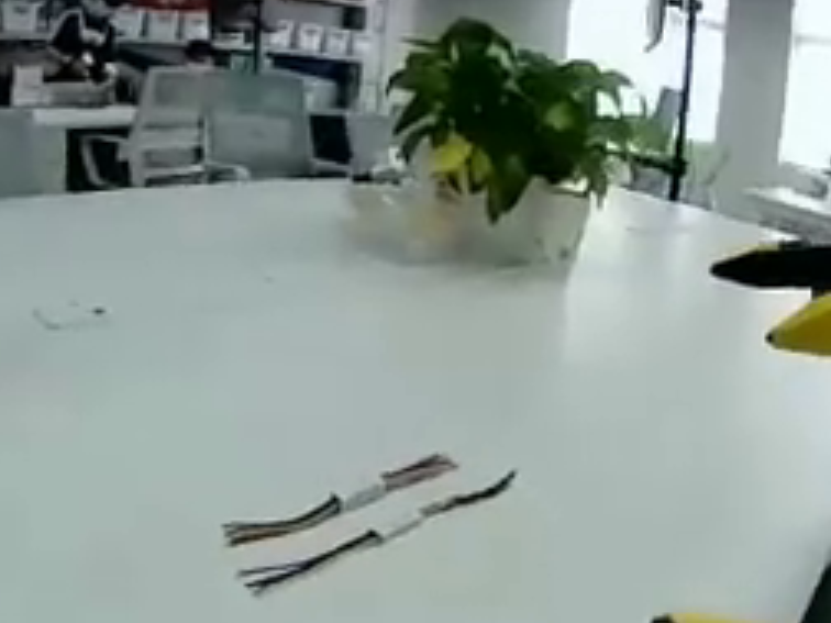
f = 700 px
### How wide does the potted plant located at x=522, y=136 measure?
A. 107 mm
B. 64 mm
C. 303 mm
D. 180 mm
C.

